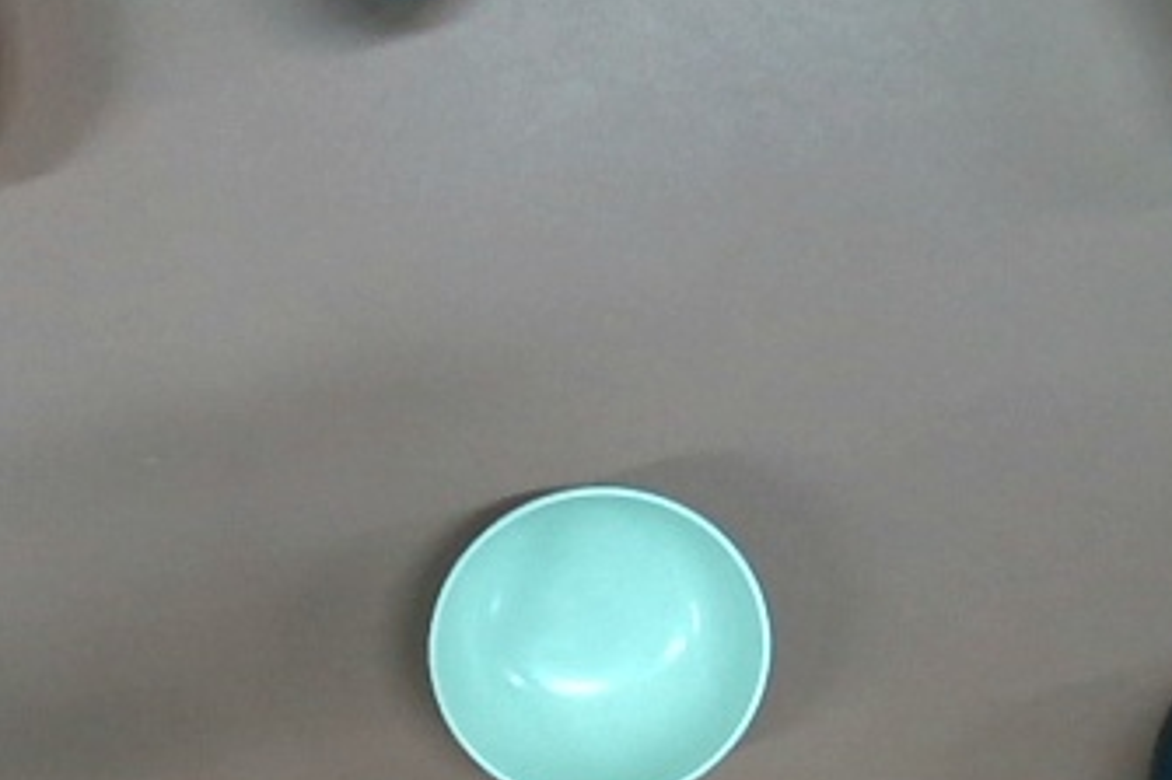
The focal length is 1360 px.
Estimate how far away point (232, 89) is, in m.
0.53
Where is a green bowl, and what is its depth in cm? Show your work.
Pixel: (599, 624)
Opposite edges: (432, 647), (767, 647)
Span in pixels = 767 - 432 = 335 px
Real span ≈ 13.9 cm
Distance = focal length * real span / span in pixels = 1360 * 13.9 / 335 = 56.4 cm
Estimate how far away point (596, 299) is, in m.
0.55
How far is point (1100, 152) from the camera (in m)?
0.53
